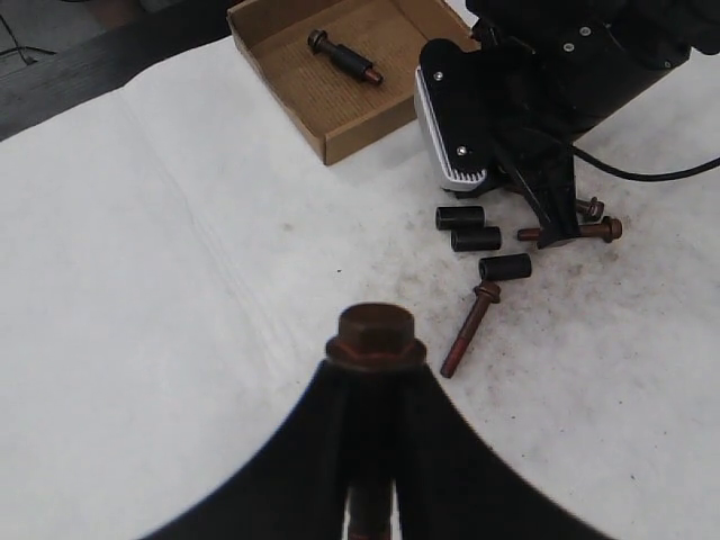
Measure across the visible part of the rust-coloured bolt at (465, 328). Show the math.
Real size ≈ 6.9 cm
Opposite edges: (441, 368), (494, 284)
Size in pixels = √((494 - 441)² + (368 - 284)²) = 99 px
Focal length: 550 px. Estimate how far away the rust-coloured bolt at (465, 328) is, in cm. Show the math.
Depth = focal length · real size / size in pixels = 550 · 6.9 / 99 = 38.3 cm
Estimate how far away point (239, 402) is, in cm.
36.8
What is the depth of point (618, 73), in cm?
26.0
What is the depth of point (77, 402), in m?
0.366
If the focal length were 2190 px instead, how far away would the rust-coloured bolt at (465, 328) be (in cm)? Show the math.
Depth = focal length · real size / size in pixels = 2190 · 6.9 / 99 = 152.6 cm
